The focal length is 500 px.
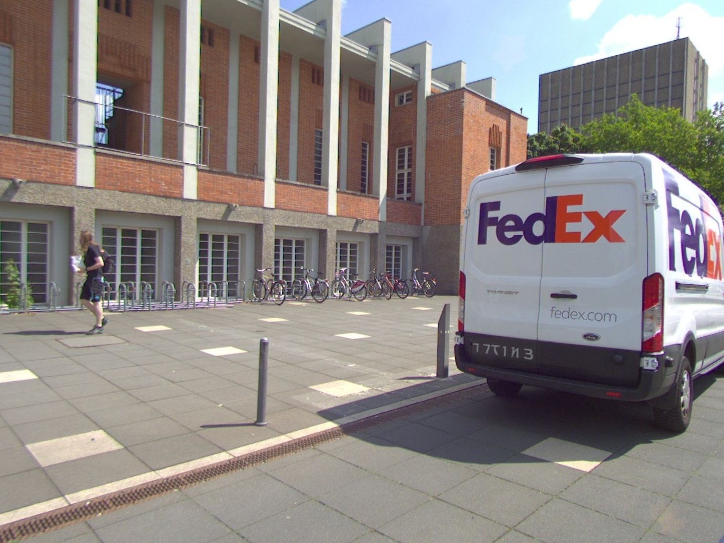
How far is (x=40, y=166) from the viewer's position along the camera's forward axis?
12.5m

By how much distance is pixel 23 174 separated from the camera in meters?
12.2

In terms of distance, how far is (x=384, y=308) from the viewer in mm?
15568

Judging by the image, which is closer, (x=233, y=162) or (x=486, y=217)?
(x=486, y=217)

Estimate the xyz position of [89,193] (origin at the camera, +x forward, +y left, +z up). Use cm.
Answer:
(1333, 732, 202)

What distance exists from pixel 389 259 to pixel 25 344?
18.5 metres

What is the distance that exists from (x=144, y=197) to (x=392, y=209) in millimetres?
10805

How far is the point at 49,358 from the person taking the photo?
7042mm

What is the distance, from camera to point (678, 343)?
15.2 feet

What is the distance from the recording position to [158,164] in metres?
14.6

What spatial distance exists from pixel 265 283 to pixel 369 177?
10575 mm

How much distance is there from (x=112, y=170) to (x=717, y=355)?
45.9ft

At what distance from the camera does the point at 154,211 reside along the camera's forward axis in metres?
14.6

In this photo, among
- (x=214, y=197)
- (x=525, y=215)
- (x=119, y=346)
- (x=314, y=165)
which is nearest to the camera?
(x=525, y=215)

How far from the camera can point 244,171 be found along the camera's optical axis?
64.2 feet

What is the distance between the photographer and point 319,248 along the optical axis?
19.7 meters

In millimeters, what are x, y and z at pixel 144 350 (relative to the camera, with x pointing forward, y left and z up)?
(7896, 3435, -1199)

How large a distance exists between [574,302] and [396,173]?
21470mm

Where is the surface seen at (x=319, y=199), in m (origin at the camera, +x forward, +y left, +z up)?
(19.06, 1.61, 2.65)

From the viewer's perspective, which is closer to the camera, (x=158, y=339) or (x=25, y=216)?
(x=158, y=339)

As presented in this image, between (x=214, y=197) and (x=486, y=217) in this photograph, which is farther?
(x=214, y=197)

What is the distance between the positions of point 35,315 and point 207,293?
4132 mm

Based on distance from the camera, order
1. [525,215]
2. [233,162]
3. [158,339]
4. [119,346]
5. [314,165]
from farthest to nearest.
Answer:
[314,165] → [233,162] → [158,339] → [119,346] → [525,215]
